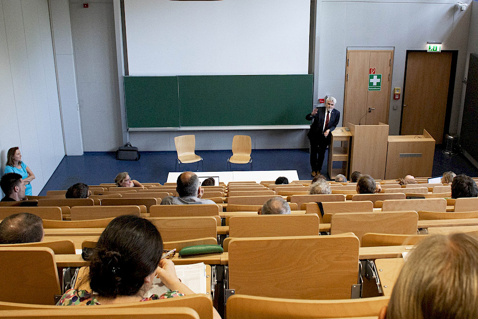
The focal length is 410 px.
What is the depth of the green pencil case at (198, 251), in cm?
221.5
